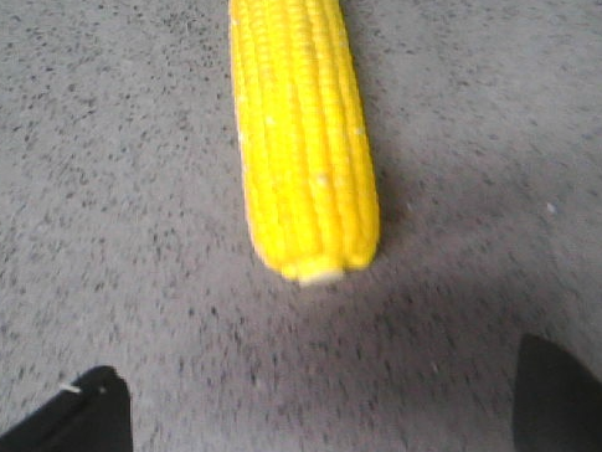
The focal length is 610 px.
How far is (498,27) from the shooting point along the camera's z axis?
0.281 meters

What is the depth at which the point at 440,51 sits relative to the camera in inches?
10.95

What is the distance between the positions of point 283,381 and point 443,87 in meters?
0.146

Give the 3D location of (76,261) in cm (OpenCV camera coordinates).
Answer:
(-9.3, 1.5, 25.6)

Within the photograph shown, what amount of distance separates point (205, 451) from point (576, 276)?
16.6 centimetres

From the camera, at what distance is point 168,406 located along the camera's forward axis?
9.50 inches

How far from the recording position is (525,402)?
11.4 centimetres

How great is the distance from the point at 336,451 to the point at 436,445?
3.9 cm

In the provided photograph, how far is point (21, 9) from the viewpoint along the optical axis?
0.936ft

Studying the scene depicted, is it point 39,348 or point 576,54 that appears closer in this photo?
point 39,348

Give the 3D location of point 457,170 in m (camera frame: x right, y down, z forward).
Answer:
(0.068, -0.024, 0.264)

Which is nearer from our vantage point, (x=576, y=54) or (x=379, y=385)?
(x=379, y=385)

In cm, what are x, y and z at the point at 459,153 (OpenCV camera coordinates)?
(6.9, -3.2, 26.6)

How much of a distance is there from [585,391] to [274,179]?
142 mm

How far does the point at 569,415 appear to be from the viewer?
3.75 inches

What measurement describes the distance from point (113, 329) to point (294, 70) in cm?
12.5

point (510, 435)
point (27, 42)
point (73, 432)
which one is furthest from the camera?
point (27, 42)

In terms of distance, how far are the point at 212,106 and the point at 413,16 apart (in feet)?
0.331

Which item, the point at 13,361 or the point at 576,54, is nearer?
the point at 13,361

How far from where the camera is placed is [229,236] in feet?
0.846

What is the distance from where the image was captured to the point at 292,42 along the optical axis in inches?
9.04

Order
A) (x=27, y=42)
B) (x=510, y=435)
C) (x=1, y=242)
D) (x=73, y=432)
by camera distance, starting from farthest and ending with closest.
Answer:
1. (x=27, y=42)
2. (x=1, y=242)
3. (x=510, y=435)
4. (x=73, y=432)

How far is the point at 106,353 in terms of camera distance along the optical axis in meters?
0.246
